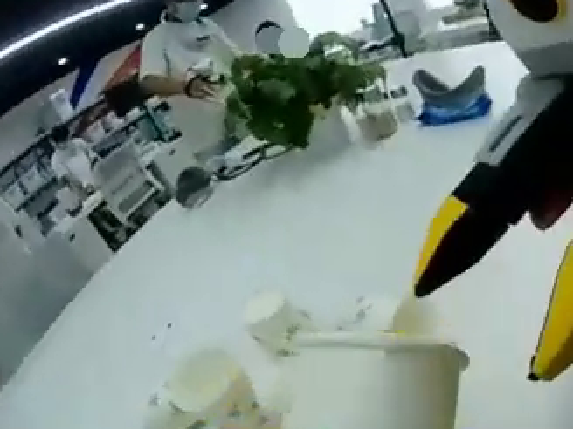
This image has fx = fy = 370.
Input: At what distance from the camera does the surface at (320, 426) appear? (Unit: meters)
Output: 0.082
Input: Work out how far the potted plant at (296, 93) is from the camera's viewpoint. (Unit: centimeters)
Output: 77.6
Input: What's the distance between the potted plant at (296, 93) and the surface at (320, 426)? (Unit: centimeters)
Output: 76.3
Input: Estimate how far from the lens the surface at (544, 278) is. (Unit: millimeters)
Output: 306
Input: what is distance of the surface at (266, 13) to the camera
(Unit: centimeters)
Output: 573.8
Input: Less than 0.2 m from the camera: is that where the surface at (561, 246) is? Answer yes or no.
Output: no
